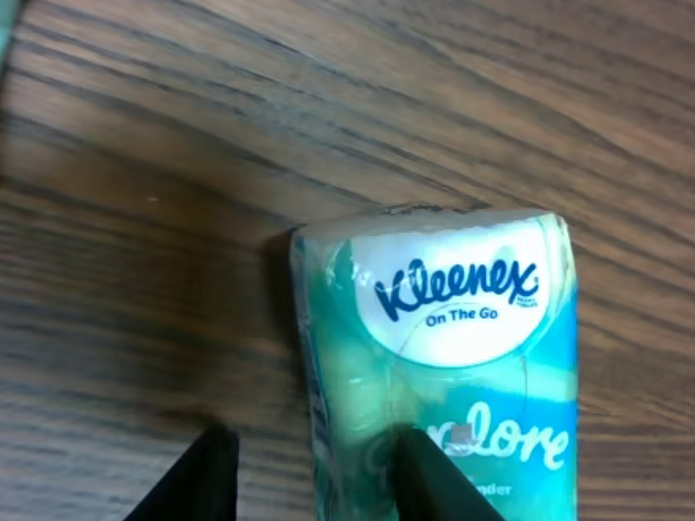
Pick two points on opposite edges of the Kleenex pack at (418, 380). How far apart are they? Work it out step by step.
Real size: about 4.9 cm
Endpoints: (310, 381), (576, 380)
Apparent size = sqrt((576 - 310)^2 + (381 - 380)^2) = 266 px
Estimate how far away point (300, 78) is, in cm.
10.3
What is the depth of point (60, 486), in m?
0.10
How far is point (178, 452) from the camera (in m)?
0.11
